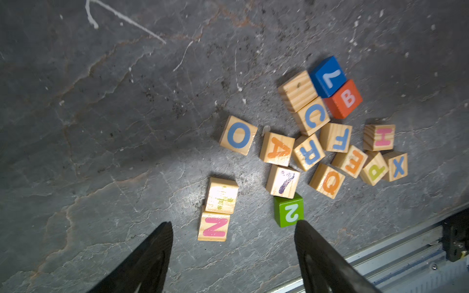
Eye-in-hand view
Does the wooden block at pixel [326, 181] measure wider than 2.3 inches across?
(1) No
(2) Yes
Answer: 1
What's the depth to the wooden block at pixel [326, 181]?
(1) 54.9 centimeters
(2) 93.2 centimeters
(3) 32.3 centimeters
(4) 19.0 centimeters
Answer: 4
